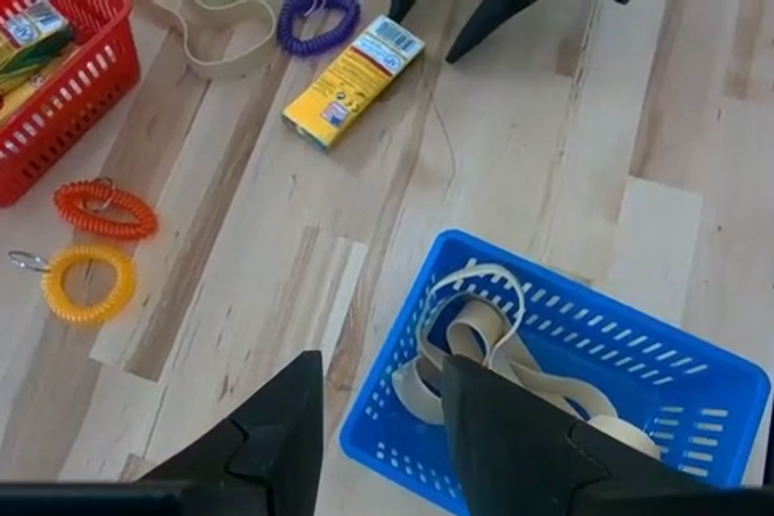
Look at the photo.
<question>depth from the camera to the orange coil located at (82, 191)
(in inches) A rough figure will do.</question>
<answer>12 in.</answer>
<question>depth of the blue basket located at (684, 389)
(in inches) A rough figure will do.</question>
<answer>10 in.</answer>
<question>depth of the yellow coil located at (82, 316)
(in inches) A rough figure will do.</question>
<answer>12 in.</answer>
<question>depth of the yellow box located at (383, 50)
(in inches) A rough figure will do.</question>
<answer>13 in.</answer>
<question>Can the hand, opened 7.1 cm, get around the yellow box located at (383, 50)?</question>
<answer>Yes.</answer>
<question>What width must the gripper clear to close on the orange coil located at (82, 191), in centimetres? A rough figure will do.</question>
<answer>3 cm.</answer>
